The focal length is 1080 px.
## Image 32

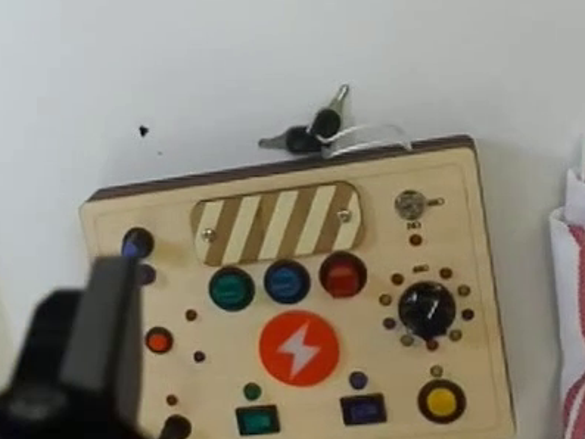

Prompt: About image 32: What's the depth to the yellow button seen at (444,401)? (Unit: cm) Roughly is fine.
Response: 54

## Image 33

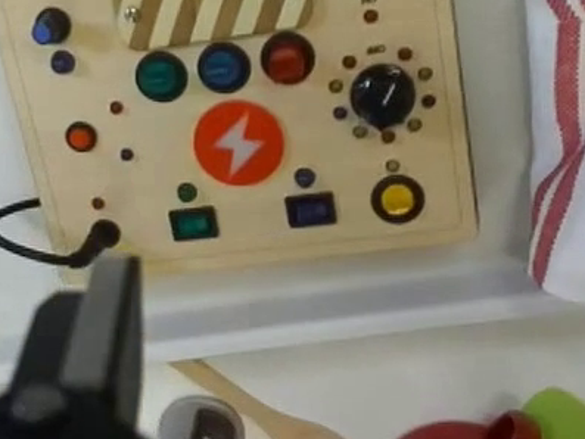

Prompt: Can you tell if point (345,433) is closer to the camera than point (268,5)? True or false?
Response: false

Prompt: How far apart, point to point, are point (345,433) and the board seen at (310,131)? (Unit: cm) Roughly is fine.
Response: 18

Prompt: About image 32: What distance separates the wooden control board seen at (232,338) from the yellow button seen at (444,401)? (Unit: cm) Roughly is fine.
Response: 11

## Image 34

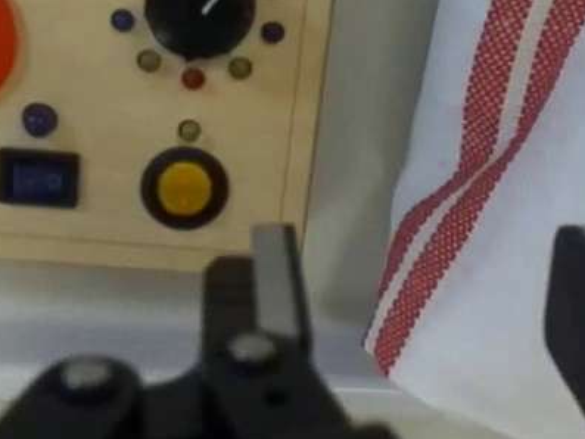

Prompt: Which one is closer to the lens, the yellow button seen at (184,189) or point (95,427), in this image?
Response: point (95,427)

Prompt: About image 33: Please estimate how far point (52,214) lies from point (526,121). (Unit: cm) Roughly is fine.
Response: 22

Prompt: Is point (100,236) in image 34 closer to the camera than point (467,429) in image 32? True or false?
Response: true

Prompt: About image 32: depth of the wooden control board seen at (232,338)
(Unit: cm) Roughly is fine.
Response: 55

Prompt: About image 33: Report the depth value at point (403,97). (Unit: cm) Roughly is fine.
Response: 45

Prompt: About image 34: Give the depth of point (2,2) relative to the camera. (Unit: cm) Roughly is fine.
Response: 26

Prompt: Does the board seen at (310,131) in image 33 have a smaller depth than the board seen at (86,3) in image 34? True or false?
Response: false

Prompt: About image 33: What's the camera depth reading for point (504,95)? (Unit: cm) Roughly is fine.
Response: 48

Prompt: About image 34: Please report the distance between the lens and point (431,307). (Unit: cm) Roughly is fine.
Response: 27

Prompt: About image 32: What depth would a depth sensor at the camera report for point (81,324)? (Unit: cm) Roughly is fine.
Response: 13

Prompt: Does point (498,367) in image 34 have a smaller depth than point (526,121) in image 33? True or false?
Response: true

